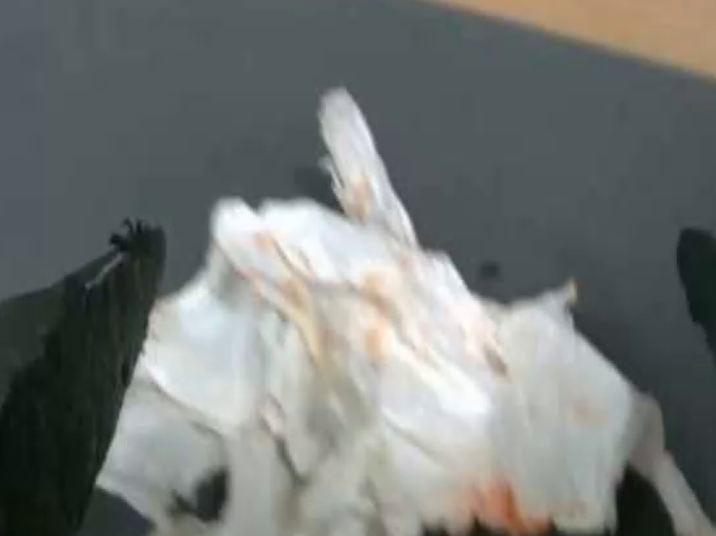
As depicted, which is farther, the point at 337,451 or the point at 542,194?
the point at 542,194

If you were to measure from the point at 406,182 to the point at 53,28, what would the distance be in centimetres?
11.8

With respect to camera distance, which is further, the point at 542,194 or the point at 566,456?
the point at 542,194

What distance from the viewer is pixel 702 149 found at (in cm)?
18.9

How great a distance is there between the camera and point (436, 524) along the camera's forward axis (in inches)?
4.72

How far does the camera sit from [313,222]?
5.21 inches

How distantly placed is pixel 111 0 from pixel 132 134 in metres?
0.054

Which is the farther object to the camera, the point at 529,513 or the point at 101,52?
the point at 101,52

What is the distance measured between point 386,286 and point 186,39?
0.110 m

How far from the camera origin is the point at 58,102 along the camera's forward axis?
0.594ft

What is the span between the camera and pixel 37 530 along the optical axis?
0.086 m

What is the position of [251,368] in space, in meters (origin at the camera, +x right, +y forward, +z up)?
(-0.021, 0.128, -0.015)

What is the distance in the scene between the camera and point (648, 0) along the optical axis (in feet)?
0.772

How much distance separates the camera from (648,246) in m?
0.167

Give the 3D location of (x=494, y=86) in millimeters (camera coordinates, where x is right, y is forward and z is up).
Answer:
(43, 199, 43)

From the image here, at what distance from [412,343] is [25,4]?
0.523ft

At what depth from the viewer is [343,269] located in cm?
12.9

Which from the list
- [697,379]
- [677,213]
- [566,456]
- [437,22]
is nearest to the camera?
[566,456]

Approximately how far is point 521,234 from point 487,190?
0.014 metres

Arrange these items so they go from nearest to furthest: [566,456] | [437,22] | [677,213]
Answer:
[566,456]
[677,213]
[437,22]

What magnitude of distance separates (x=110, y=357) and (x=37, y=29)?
126 millimetres

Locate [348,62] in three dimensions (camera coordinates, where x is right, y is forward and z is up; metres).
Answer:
(-0.003, 0.200, 0.049)

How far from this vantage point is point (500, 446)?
0.389ft
